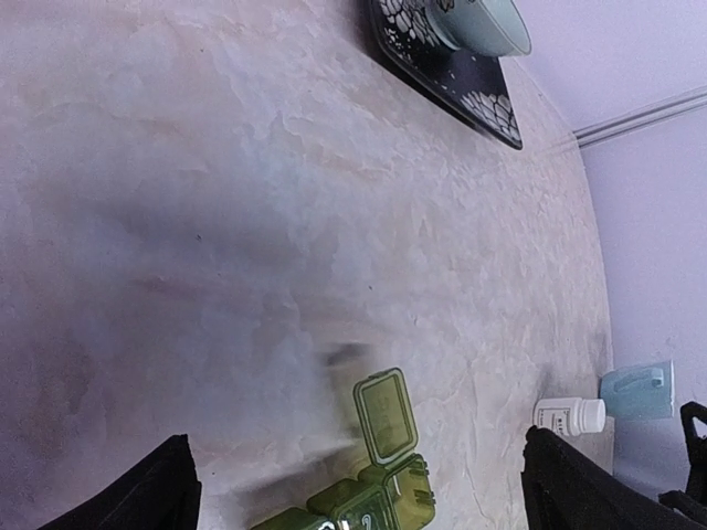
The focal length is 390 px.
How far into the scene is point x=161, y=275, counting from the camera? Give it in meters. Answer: 0.128 m.
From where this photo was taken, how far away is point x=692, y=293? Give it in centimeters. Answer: 51.8 cm.
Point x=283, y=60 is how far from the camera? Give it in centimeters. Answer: 18.7 cm.
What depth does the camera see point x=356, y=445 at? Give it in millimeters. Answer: 170 mm.
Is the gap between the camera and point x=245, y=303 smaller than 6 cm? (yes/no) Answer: No.
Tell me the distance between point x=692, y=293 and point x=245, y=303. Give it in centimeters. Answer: 74.9 cm.
